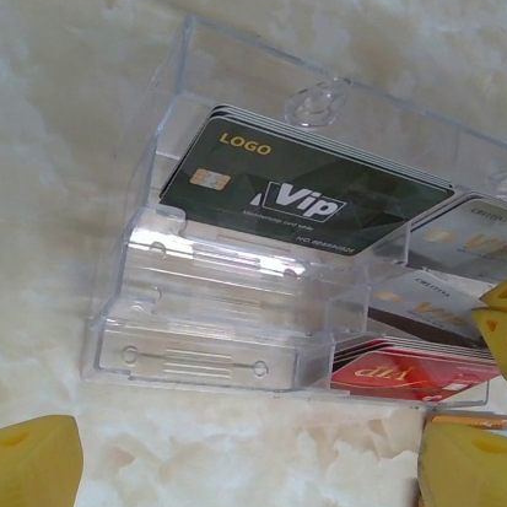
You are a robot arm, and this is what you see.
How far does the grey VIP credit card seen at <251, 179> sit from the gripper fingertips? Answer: 3.4 in
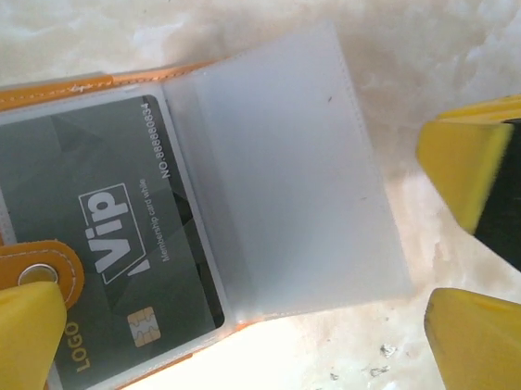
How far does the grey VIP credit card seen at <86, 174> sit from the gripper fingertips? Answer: 2.6 in
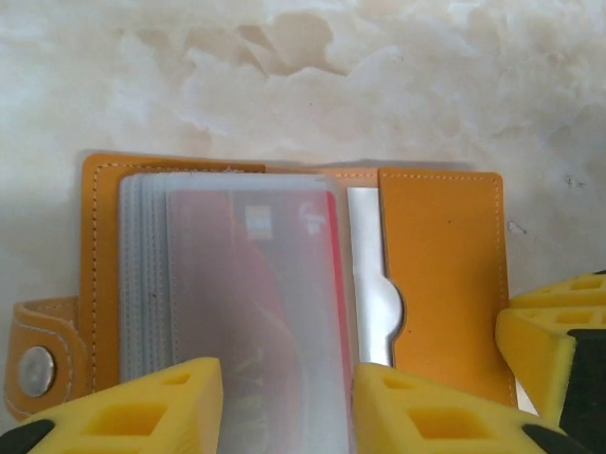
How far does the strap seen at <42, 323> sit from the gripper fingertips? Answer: 2.8 in
